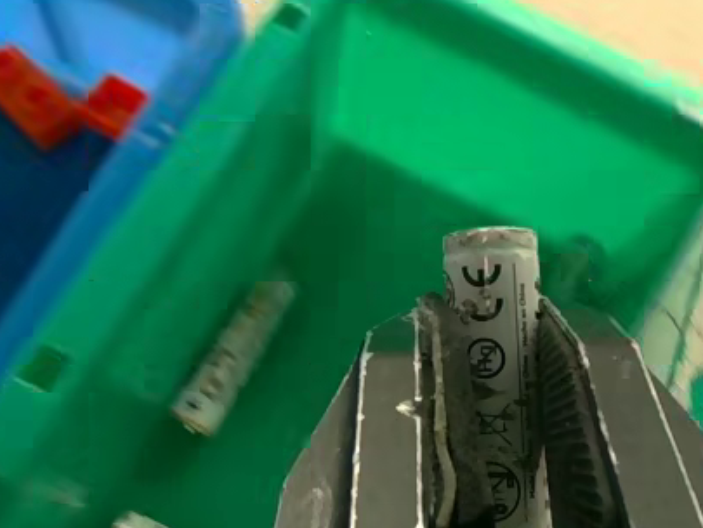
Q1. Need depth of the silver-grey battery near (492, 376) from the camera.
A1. I'd say 0.090 meters.

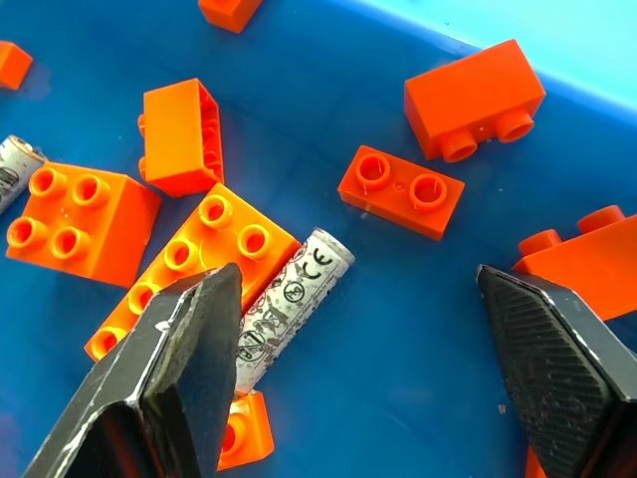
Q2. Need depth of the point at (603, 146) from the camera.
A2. I'd say 0.101 meters.

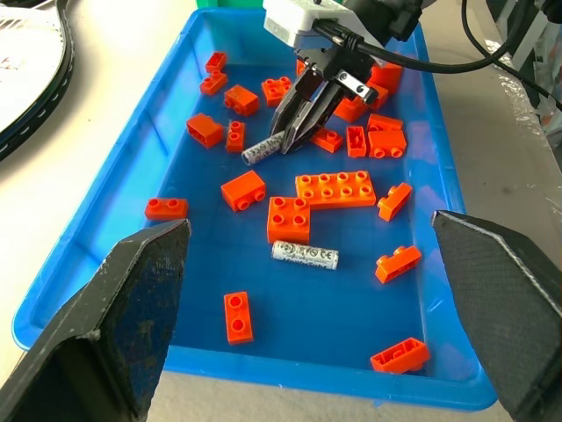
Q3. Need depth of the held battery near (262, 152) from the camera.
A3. I'd say 0.285 meters.

